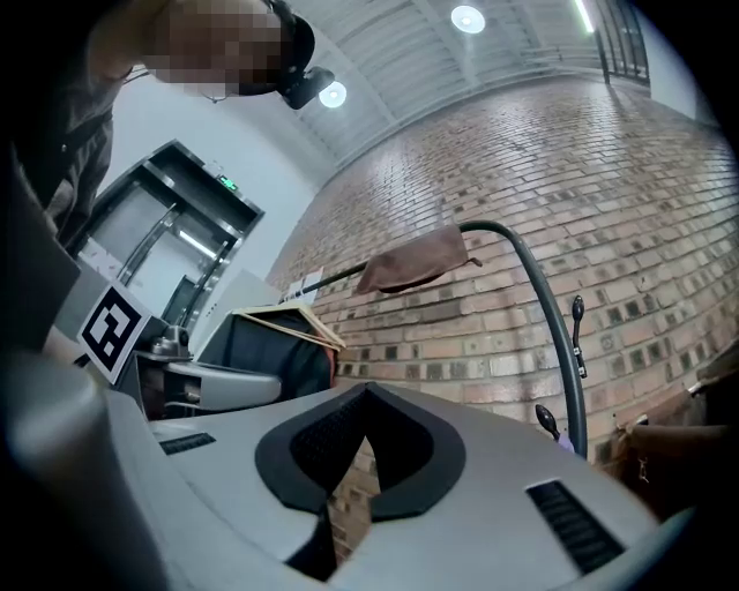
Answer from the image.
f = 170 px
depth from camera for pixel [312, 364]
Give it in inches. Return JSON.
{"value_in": 24}
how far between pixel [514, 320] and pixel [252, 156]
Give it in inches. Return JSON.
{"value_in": 152}
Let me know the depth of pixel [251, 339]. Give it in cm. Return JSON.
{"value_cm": 54}
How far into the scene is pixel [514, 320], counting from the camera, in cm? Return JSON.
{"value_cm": 39}
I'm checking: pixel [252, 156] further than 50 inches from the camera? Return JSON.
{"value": true}
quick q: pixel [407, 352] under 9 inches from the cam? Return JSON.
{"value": false}
